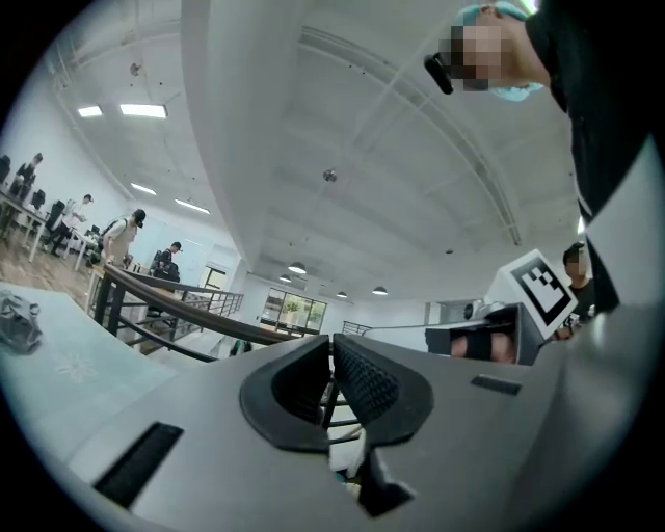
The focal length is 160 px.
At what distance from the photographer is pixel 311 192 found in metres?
3.384

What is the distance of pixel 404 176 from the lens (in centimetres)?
240.8

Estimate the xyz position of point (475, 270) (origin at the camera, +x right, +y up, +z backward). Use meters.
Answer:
(4.209, -0.276, -3.561)

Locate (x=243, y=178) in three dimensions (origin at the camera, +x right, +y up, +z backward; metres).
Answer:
(-1.208, 1.171, -1.899)

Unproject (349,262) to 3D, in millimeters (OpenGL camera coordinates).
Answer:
(845, -50, -6533)

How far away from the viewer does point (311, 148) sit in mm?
2320

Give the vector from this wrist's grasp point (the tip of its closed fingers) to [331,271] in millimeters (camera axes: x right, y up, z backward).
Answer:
(115, -473, -7665)

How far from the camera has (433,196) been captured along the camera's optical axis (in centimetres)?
261.0

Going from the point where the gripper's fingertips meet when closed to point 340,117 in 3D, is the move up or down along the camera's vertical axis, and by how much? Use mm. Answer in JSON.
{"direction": "up", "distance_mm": 2058}

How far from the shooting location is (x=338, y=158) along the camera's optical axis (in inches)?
95.40

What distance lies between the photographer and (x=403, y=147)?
1914 mm

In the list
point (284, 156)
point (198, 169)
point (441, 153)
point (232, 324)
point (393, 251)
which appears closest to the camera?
point (232, 324)

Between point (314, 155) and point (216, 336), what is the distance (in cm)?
423.6

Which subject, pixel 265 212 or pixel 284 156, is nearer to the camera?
pixel 284 156

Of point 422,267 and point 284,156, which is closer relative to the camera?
point 284,156

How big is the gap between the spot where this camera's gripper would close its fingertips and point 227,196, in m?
2.205

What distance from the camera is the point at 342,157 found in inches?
93.97

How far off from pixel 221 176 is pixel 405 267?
20.006 ft

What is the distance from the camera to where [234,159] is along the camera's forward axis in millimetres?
1398

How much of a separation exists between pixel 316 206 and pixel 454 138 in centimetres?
310.8

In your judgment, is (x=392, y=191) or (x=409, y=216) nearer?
(x=392, y=191)

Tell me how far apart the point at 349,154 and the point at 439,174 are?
155.1cm

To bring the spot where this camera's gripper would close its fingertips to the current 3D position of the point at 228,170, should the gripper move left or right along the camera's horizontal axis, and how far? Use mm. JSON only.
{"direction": "left", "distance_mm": 1121}

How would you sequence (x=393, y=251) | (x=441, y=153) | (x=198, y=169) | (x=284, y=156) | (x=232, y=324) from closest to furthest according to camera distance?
1. (x=232, y=324)
2. (x=441, y=153)
3. (x=284, y=156)
4. (x=198, y=169)
5. (x=393, y=251)

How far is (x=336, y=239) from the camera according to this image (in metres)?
5.150

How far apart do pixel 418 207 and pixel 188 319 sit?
12.534 feet

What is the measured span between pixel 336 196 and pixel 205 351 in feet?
13.472
